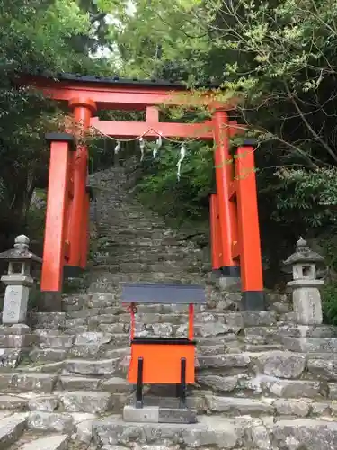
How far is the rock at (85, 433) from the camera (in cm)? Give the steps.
Endpoints: (85, 420), (86, 443)
Real size ≈ 21.1 cm
Size in pixels = sqrt((86 - 85)^2 + (443 - 420)^2) = 23 px
Focal length ≈ 390 px
Depth = focal length * real size / size in pixels = 390 * 21.1 / 23 = 357.8 cm
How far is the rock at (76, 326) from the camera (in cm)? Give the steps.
Endpoints: (65, 326), (88, 326)
Real size ≈ 32.3 cm
Size in pixels = 88 - 65 = 23 px
Depth = focal length * real size / size in pixels = 390 * 32.3 / 23 = 547.7 cm
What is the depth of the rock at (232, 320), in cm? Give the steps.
Endpoints: (225, 320), (243, 320)
Real size ≈ 26.5 cm
Size in pixels = 243 - 225 = 18 px
Depth = focal length * real size / size in pixels = 390 * 26.5 / 18 = 574.2 cm
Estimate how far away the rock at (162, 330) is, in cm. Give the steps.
Endpoints: (152, 330), (172, 330)
Real size ≈ 26.9 cm
Size in pixels = 172 - 152 = 20 px
Depth = focal length * real size / size in pixels = 390 * 26.9 / 20 = 524.5 cm
